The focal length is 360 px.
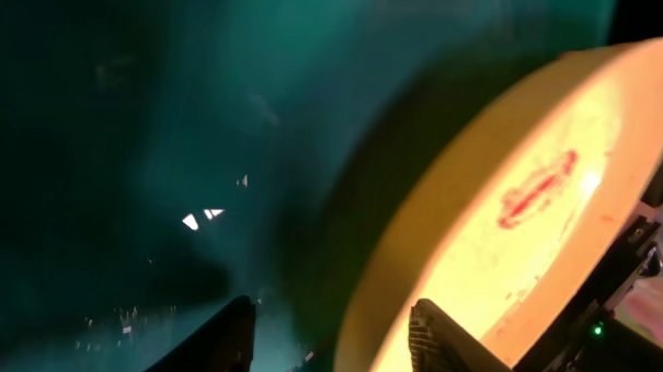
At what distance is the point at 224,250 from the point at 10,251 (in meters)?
0.042

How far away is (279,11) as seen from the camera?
7.4 cm

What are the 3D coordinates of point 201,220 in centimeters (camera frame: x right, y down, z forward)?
(-3.2, 0.8, 8.6)

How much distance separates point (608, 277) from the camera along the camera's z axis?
0.363 m

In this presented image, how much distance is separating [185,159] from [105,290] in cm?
3.6

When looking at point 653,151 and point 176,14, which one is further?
point 653,151

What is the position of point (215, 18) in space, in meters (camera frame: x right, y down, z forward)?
(-0.022, -0.032, 0.068)

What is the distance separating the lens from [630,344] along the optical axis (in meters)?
0.320

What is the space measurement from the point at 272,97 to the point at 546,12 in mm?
104

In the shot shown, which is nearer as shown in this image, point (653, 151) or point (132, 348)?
point (132, 348)

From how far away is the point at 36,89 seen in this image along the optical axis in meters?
0.059

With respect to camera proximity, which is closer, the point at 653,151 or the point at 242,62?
the point at 242,62

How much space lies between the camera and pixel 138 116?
0.226 ft

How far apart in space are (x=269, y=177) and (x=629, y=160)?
17.5 cm

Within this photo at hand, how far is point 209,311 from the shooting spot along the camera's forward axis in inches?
3.95

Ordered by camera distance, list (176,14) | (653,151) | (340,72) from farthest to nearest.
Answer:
(653,151)
(340,72)
(176,14)

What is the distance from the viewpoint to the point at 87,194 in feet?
0.230

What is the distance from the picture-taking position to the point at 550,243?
0.197 meters

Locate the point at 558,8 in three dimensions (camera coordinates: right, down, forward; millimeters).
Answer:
(78, -62, 122)

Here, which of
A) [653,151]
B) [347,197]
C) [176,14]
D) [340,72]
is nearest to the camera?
[176,14]

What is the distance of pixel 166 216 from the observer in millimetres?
81

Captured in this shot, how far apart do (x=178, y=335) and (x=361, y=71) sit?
8.7cm

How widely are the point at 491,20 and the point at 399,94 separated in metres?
0.040
